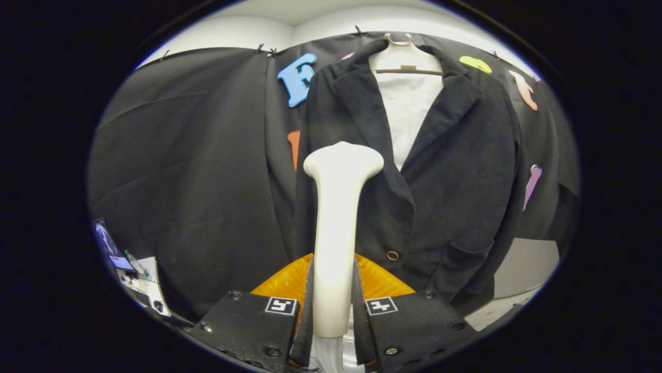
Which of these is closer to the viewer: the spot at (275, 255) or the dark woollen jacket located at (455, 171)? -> the dark woollen jacket located at (455, 171)
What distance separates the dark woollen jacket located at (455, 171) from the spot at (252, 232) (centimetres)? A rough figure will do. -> 98 centimetres
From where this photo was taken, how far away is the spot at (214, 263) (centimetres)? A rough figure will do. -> 67 centimetres
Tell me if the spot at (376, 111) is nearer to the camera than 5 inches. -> no
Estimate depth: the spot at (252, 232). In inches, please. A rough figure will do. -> 34 inches
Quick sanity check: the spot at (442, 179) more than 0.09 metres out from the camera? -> yes
